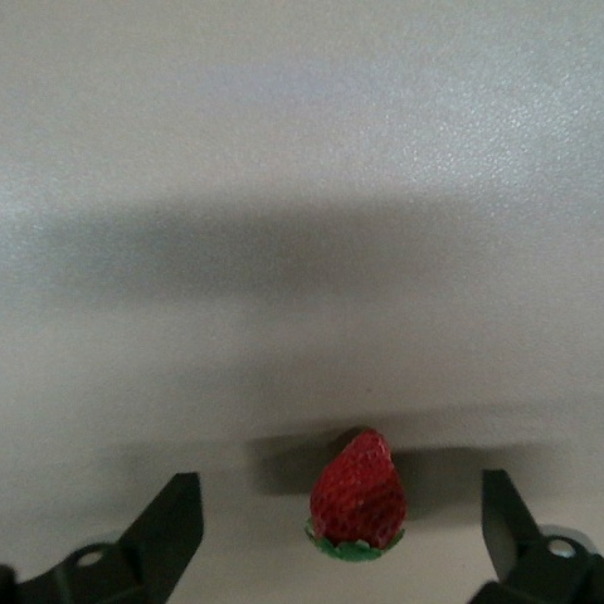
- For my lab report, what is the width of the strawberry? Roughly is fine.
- 3 cm
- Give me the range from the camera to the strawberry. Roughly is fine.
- 14 cm
